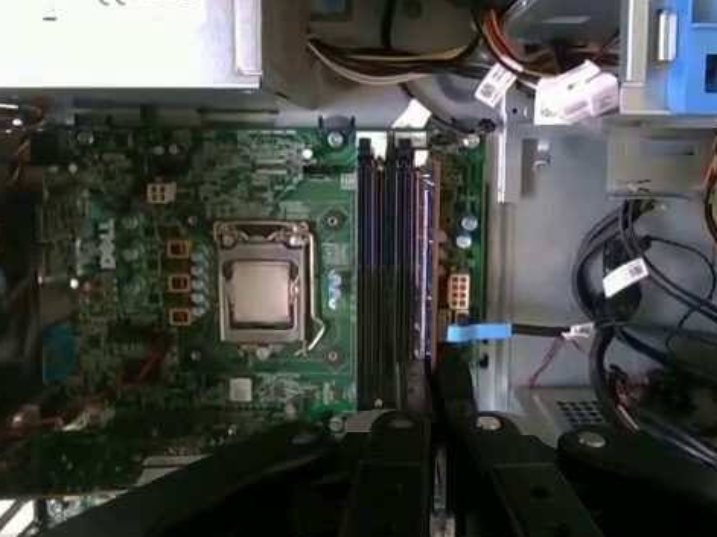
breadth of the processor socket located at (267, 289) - 49 mm
